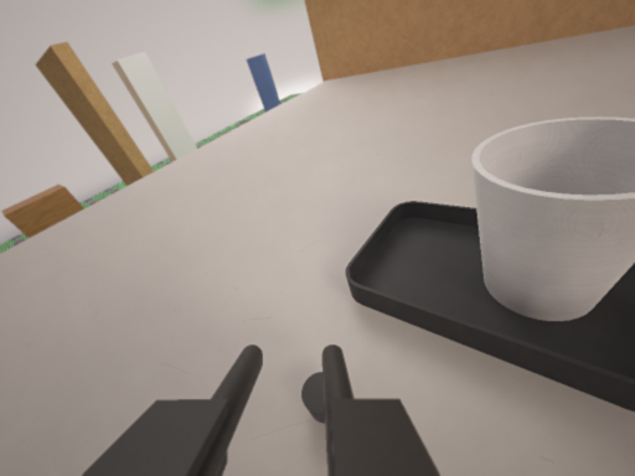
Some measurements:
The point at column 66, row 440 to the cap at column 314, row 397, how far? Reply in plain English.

About 15.6 cm.

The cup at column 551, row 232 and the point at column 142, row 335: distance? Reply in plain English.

26.3 cm or so.

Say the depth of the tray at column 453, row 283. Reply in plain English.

Roughly 17.4 cm from the viewpoint.

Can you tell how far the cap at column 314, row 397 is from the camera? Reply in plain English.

That's 13.3 cm.

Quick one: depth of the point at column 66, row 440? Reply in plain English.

16.4 cm, roughly.

